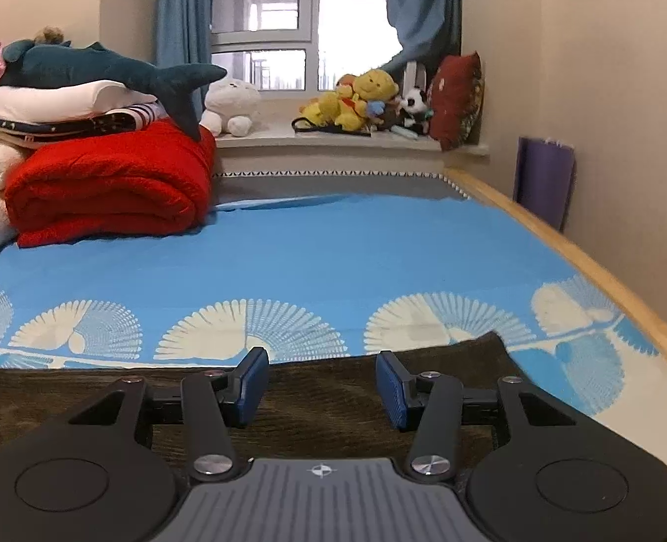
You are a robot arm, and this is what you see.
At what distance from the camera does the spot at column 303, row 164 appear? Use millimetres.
1368 mm

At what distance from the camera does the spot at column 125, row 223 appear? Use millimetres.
837 mm

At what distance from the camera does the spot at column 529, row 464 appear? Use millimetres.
54 mm

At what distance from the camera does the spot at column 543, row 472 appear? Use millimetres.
51 mm

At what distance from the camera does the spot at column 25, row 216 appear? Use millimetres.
753 mm

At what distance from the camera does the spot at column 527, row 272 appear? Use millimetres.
737 mm

